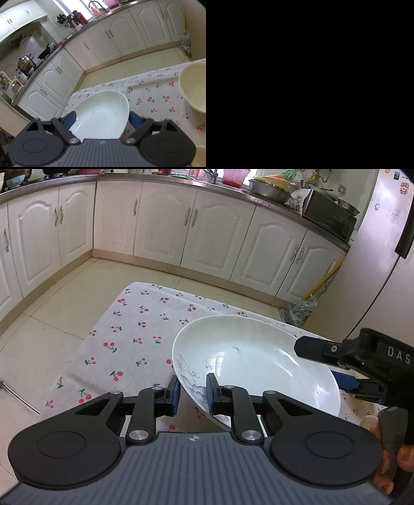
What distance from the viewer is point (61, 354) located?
709 millimetres

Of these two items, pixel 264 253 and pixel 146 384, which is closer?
pixel 146 384

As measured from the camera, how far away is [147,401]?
85 mm

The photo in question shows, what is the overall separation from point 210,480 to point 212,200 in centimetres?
133.0

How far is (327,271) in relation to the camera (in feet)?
3.98

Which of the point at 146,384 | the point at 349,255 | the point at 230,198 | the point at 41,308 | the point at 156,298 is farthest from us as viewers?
the point at 230,198

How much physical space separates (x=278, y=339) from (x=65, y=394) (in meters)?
0.25

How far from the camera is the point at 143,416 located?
7.2 centimetres

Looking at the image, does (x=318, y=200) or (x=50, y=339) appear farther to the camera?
(x=318, y=200)

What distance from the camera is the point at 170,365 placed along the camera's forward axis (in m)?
0.22

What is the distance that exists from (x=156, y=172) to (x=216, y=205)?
635mm

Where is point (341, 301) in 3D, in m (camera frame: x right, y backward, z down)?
(0.677, -0.754, -0.165)

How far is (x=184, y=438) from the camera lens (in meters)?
0.06

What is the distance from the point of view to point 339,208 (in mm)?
935

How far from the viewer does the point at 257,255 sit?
4.088 ft

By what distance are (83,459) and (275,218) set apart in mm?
1389

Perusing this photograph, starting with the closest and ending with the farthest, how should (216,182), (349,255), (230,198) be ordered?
1. (349,255)
2. (230,198)
3. (216,182)

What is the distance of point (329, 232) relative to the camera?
102.2 cm

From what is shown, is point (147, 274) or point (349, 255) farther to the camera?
point (147, 274)

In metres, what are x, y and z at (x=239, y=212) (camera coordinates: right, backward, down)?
(0.240, -1.058, -0.789)

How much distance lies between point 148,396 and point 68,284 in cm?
133.9

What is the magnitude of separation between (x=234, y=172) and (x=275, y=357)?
1.59m

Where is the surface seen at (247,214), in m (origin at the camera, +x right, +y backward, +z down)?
(0.296, -1.058, -0.782)
